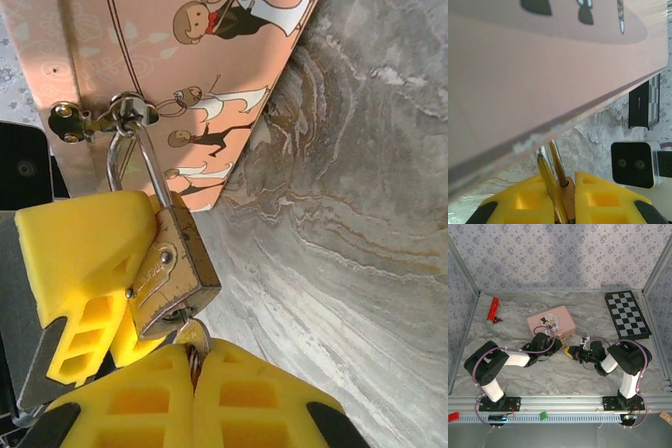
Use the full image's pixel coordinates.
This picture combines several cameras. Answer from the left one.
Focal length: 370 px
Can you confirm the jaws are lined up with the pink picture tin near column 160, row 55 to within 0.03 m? No
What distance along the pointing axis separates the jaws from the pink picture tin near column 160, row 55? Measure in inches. Approx. 1.8 in
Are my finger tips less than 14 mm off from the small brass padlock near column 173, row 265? No
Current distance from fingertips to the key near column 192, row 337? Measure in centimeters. Approx. 1.0 cm
